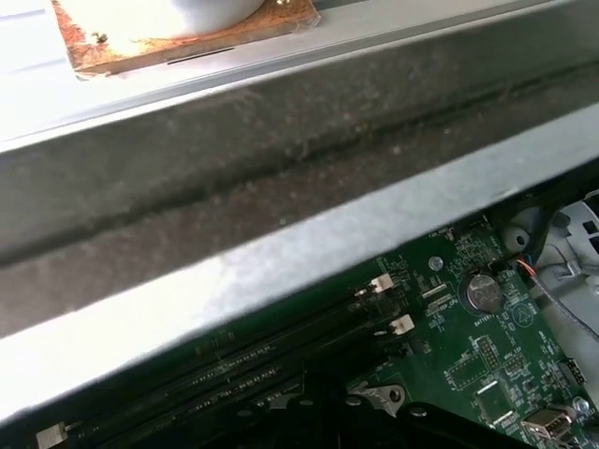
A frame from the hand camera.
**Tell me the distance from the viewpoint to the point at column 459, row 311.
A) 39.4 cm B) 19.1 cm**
B

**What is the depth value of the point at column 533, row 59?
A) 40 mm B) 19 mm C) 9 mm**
A

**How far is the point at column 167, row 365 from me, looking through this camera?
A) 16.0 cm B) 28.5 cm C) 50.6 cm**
A

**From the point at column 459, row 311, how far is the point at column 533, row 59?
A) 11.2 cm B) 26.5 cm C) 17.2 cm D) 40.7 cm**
C

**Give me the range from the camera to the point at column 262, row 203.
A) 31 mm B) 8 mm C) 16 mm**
A

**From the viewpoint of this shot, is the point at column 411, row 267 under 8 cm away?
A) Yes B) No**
B

